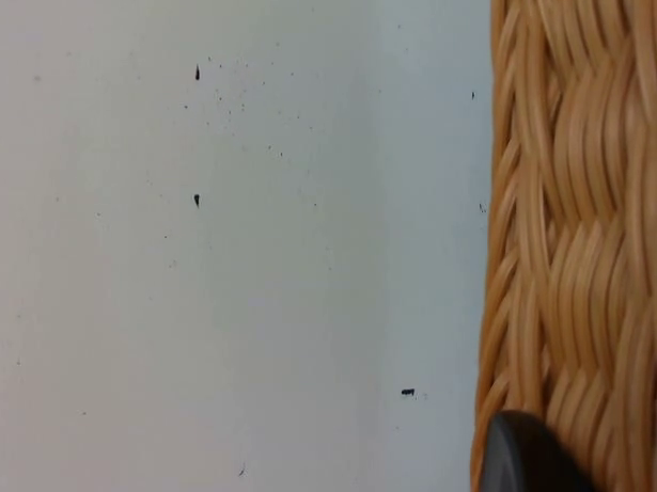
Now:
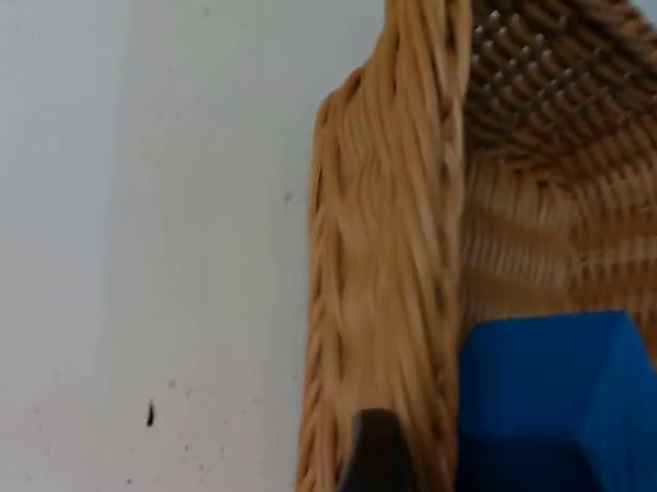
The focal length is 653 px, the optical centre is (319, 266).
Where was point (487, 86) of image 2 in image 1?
out of view
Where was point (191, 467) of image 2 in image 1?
[221, 116]
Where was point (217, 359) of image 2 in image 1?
[236, 55]
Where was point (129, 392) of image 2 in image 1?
[182, 62]
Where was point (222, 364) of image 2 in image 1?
[240, 59]
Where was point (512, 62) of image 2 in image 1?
out of view
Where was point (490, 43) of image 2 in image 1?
out of view
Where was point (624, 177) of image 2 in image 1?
out of view
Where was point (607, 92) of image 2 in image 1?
out of view
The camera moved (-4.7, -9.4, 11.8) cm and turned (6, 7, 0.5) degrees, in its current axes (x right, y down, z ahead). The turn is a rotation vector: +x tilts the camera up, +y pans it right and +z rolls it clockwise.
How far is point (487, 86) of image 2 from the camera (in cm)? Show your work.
In image 1: out of view, so can't triangulate
Depth by eye ≈ 22.2 cm
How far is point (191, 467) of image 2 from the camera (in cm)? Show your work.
In image 1: (221, 116)
Lens distortion: small
Without the rotation = (221, 116) rotated by (-6, -7, -0.5) degrees = (139, 185)
Disparity in y = 185 − 467 = -282 px
Pixels from centre = 185 − 266 = -81 px
Depth = (focal length × move down − pixels from centre × move ahead) ÷ disparity = (653 × (-9.4) − (-81) × 11.8) ÷ (-282) = (-6138.2 − (-955.8)) ÷ (-282) = -5182.4 ÷ (-282) = 18.4 cm
